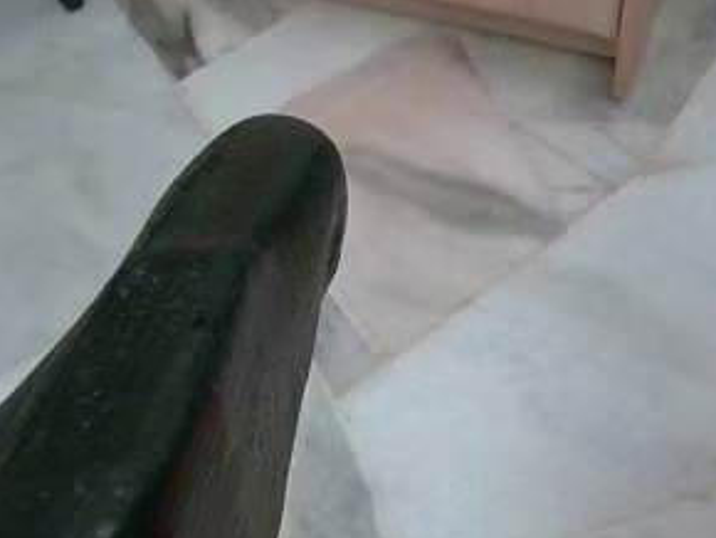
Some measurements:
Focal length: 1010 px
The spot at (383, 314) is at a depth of 90 centimeters.
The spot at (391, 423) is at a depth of 85 centimeters.
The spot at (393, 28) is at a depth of 109 centimeters.
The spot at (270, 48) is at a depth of 109 centimeters.
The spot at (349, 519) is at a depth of 81 centimeters.
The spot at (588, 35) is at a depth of 97 centimeters.
